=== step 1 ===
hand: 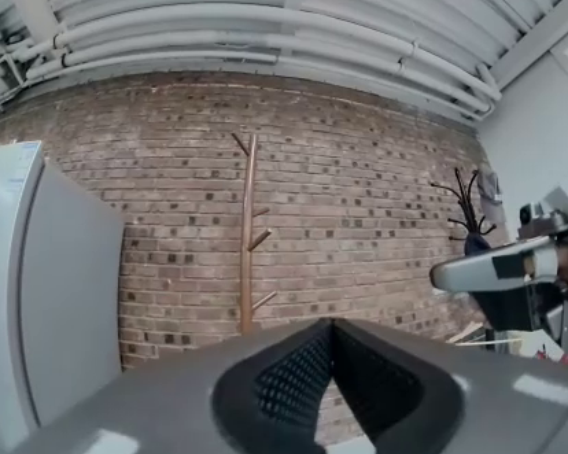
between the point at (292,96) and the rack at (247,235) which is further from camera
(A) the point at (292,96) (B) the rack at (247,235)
A
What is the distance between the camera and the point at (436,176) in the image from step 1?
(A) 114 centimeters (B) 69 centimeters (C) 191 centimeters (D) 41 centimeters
A
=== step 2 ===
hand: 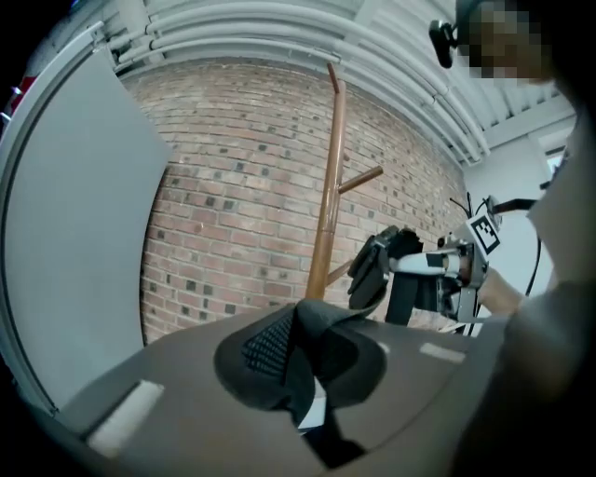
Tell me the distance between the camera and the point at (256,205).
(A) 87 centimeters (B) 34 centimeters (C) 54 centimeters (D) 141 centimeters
C
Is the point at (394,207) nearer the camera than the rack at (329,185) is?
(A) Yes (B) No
B
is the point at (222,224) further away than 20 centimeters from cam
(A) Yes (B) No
A
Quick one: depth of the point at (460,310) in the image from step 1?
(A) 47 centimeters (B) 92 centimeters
B
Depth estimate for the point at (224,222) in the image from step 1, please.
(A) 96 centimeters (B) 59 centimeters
A
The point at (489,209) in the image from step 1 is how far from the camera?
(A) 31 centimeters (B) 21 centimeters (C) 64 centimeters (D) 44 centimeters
C
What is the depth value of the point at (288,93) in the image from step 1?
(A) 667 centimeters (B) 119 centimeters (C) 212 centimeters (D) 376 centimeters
B
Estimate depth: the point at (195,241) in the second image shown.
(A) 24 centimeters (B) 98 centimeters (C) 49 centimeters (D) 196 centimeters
C
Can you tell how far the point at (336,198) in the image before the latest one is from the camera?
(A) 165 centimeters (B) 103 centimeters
B
